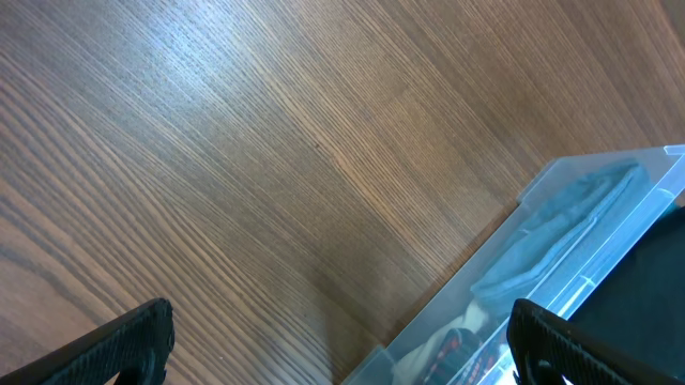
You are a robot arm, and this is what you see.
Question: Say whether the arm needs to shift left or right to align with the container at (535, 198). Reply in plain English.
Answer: My answer: right.

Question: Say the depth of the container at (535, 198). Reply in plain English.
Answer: 33.9 cm, roughly.

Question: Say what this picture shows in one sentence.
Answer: A clear plastic container with folded fabric inside sits on a brown wood-grain surface, with two dark gripper fingers at the bottom edge.

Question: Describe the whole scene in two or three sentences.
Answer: Most of the view is a brown wood-grain surface with a patch of glare near the upper left. A translucent plastic container holding pieces of cloth is partly visible at the lower right. Two black gripper fingers reach in from the bottom edge.

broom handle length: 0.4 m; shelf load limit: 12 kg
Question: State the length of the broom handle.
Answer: 0.4 m

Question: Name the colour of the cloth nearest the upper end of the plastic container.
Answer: Light blue

